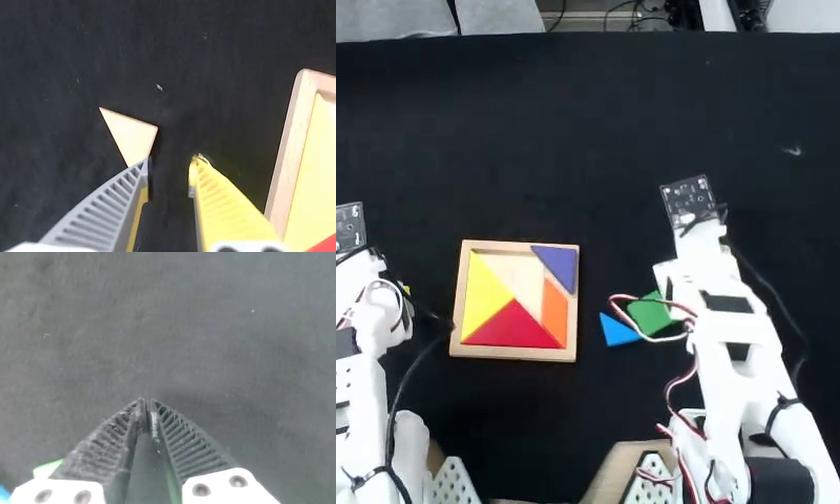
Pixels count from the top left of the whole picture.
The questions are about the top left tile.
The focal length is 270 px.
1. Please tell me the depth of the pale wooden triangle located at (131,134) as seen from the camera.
~5.9 in
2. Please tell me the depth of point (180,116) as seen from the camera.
~6.1 in
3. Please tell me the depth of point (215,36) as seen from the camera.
~6.4 in
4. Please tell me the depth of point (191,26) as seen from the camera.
~6.4 in
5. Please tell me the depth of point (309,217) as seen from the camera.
~5.8 in
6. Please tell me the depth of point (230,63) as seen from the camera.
~6.3 in
